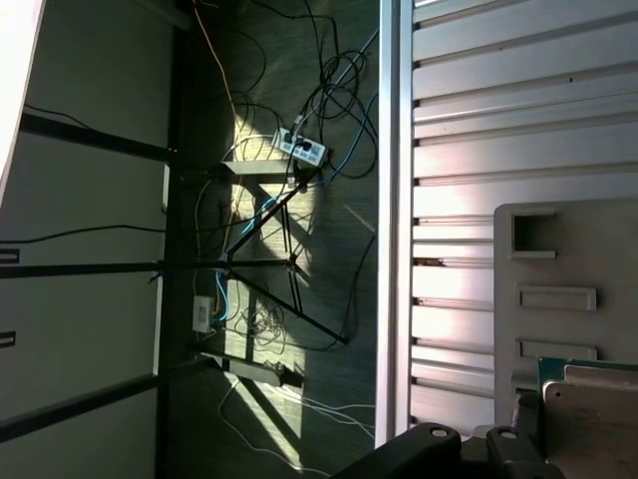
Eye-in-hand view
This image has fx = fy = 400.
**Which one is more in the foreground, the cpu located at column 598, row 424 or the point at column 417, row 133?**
cpu located at column 598, row 424

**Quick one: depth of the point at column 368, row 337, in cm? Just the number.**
122.9

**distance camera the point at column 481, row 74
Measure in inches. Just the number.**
14.5

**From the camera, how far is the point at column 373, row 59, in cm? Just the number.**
123.6

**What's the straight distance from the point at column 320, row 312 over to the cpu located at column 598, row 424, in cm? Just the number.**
113.2

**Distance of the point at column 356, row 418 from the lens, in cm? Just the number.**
124.1

